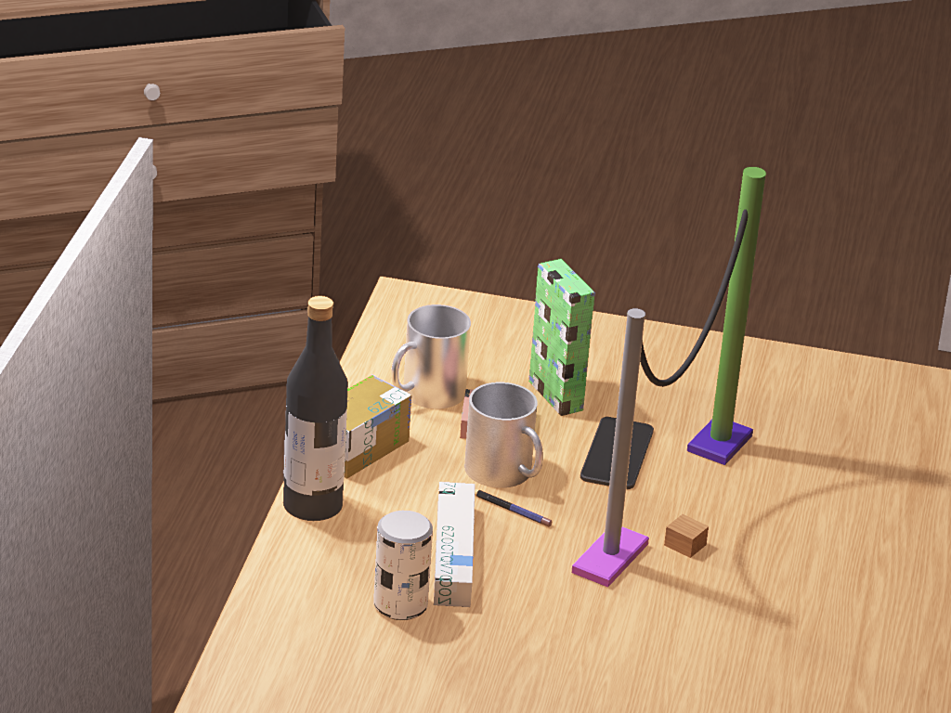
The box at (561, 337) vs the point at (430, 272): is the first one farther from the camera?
Nope.
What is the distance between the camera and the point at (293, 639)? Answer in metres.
Maybe 3.52 m.
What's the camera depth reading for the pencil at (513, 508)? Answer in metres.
Looks like 3.76 m.
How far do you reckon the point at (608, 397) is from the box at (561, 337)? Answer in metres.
roughly 0.14 m
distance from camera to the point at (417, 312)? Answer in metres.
Around 3.95 m.
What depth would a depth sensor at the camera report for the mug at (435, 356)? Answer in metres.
Depth: 3.91 m.
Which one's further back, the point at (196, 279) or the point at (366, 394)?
the point at (196, 279)
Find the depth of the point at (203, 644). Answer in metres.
Approximately 4.93 m.
